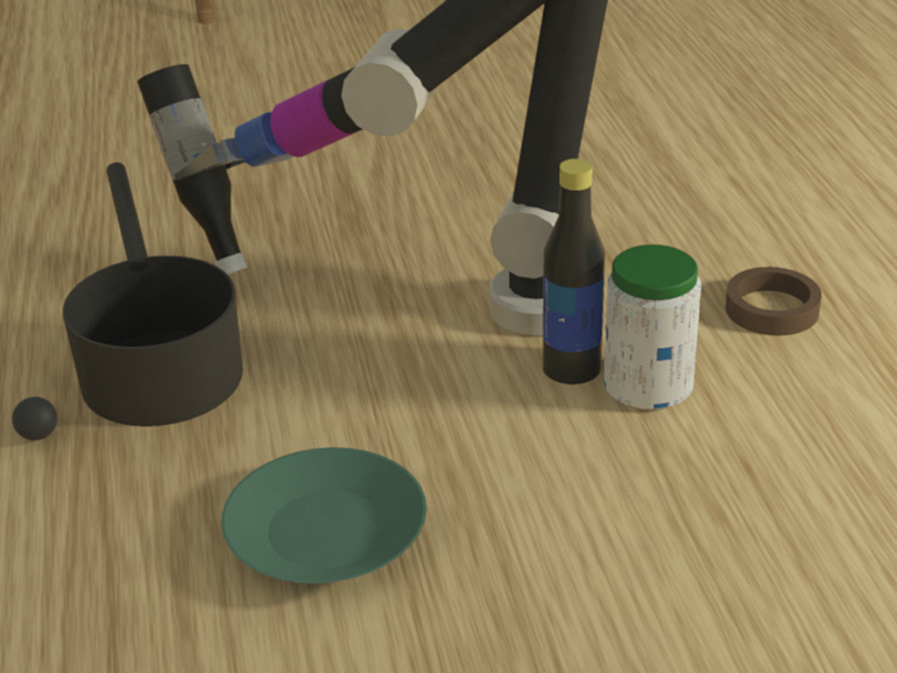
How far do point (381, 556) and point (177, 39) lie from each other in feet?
3.981

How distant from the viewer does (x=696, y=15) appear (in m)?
2.280

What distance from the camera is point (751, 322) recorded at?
157.1cm

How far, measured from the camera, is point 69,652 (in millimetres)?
1224

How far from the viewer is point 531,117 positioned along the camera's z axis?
4.811 feet

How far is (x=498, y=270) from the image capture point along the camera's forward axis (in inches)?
66.59

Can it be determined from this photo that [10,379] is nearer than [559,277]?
No

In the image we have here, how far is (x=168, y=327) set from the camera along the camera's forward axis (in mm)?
1599

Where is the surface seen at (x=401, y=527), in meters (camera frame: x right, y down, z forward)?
(-0.041, 0.168, 1.319)

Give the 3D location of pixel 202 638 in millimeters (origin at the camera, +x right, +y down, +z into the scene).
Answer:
(-202, 248, 1233)

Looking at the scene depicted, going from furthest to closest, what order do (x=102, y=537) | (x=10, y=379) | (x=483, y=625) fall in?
(x=10, y=379)
(x=102, y=537)
(x=483, y=625)

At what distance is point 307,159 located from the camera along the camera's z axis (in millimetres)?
1928

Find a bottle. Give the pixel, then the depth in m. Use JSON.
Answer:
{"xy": [182, 147], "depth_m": 1.621}

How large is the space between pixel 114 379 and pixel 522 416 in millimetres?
397

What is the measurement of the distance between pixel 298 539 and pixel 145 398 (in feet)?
0.777

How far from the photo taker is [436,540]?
1.323 meters

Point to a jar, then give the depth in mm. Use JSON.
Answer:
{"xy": [652, 326], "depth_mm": 1407}

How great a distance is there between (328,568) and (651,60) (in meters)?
1.118

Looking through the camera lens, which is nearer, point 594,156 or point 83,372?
point 83,372
